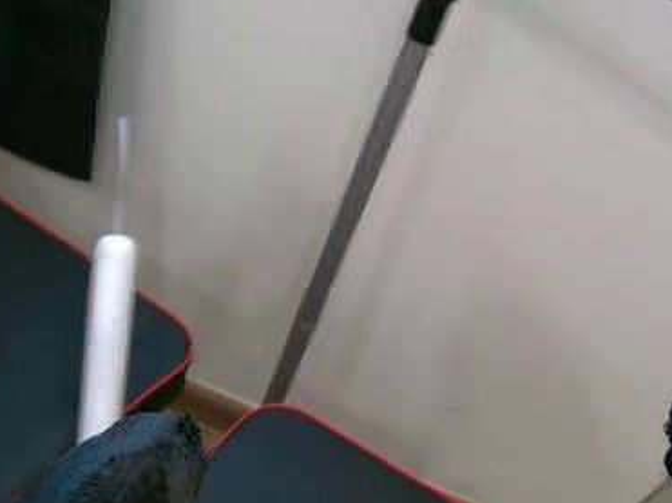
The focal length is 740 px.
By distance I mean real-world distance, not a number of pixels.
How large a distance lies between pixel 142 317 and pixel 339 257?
0.216 meters

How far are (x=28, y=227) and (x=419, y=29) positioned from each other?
0.329 m

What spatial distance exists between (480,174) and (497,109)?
7.6cm

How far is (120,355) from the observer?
1.483 ft

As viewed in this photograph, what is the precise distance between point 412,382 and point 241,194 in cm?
32.9

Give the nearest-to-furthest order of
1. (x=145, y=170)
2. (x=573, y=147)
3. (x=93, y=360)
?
(x=93, y=360), (x=573, y=147), (x=145, y=170)

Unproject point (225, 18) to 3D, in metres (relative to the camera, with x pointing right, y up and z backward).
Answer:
(-0.104, 0.220, -0.720)

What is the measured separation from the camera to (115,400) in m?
0.447

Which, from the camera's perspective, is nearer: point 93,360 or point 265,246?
point 93,360

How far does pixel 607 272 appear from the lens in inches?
29.96

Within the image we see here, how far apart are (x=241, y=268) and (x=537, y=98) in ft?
1.374

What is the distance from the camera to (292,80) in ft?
2.429

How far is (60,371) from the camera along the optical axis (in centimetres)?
48.9

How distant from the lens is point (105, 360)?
0.446 meters

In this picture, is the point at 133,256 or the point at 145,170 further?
the point at 145,170

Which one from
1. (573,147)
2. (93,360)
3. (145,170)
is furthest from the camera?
(145,170)

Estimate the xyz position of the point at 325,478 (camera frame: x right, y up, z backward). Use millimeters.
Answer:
(-7, -152, -478)

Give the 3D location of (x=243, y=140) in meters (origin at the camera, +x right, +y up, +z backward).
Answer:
(-0.098, 0.118, -0.803)

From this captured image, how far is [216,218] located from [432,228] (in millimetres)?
259

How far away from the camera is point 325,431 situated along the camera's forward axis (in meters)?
0.508

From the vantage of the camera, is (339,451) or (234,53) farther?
(234,53)

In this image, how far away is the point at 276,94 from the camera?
757 mm

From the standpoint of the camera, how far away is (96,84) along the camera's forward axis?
75.8cm
